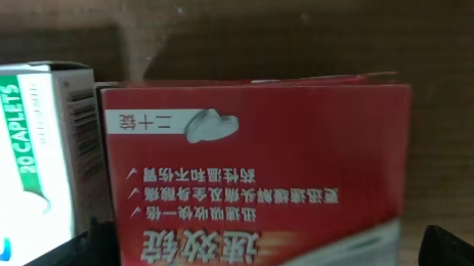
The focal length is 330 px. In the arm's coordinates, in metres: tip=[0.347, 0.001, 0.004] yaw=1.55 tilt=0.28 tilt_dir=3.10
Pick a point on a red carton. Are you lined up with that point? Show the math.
Red carton: at (257, 166)
Spot straight below the gripper: (268, 251)
Offset right in the picture ≈ -0.003 m
Offset up in the picture ≈ 0.029 m
Picture right, in the arm's axes = (cos(yaw), sin(yaw)) = (cos(1.55), sin(1.55)) = (0.021, 1.000)
Picture up, in the arm's axes = (-sin(yaw), cos(yaw)) = (-1.000, 0.021)
Move = offset right * picture right + offset up * picture up = -0.003 * (0.021, 1.000) + 0.029 * (-1.000, 0.021) = (-0.029, -0.002) m
Target = tip + move = (0.347, 0.001) + (-0.029, -0.002) = (0.318, -0.001) m
Length of the move = sqrt((-0.029)^2 + (-0.002)^2) = 0.029 m
Lined up (within 0.02 m)? 0.029 >= 0.02, so no
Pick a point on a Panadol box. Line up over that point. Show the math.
Panadol box: at (25, 178)
Spot straight below the gripper: (268, 251)
Offset right in the picture ≈ -0.063 m
Offset up in the picture ≈ 0.024 m
Picture right, in the arm's axes = (cos(yaw), sin(yaw)) = (cos(1.55), sin(1.55)) = (0.021, 1.000)
Picture up, in the arm's axes = (-sin(yaw), cos(yaw)) = (-1.000, 0.021)
Move = offset right * picture right + offset up * picture up = -0.063 * (0.021, 1.000) + 0.024 * (-1.000, 0.021) = (-0.025, -0.062) m
Target = tip + move = (0.347, 0.001) + (-0.025, -0.062) = (0.322, -0.061) m
Length of the move = sqrt((-0.025)^2 + (-0.062)^2) = 0.067 m
Lined up already (within 0.02 m)? 0.067 >= 0.02, so no
